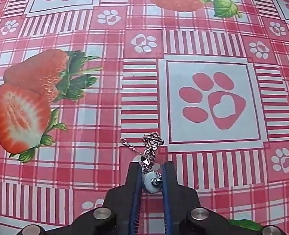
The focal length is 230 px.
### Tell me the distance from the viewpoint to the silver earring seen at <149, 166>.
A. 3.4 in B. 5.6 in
B

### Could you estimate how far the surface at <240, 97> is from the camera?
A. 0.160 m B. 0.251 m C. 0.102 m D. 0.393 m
A

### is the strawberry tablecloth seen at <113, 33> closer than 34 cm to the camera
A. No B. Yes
B

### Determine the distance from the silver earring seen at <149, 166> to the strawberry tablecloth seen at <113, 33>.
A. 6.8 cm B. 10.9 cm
B

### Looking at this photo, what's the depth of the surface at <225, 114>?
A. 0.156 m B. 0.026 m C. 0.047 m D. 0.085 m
A

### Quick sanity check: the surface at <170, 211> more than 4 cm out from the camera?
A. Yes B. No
A

